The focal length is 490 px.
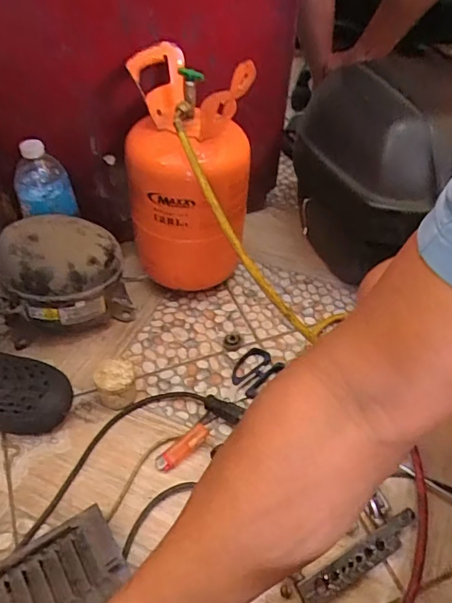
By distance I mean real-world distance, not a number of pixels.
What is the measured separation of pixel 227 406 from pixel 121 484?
0.567 feet

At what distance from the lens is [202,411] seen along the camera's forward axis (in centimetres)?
69.3

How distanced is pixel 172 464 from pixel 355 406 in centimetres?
39.3

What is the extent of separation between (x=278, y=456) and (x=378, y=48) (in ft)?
3.334

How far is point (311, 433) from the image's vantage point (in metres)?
0.306

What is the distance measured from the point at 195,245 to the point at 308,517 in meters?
0.519

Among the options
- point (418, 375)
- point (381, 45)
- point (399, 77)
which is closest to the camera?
point (418, 375)

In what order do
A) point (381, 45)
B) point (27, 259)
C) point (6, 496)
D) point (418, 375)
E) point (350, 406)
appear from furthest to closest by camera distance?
point (381, 45) > point (27, 259) > point (6, 496) > point (350, 406) > point (418, 375)

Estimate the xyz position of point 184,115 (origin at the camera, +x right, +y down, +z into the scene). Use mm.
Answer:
(-56, -252, 677)

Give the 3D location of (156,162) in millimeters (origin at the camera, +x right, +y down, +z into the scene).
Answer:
(-96, -192, 685)

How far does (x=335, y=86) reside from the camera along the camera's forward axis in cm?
85.0

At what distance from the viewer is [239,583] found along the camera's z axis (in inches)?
12.22

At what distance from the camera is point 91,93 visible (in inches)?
28.92

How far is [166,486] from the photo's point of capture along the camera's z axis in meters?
0.619

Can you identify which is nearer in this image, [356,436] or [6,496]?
[356,436]

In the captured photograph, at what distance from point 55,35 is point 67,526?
616mm

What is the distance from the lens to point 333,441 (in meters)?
0.306

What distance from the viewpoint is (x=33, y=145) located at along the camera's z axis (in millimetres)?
711

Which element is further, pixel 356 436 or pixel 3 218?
pixel 3 218

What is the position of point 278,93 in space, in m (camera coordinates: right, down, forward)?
(0.088, -0.344, 0.826)

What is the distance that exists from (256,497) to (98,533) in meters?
0.331

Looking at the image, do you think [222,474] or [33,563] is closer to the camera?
[222,474]

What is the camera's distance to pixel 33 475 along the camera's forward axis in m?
0.626
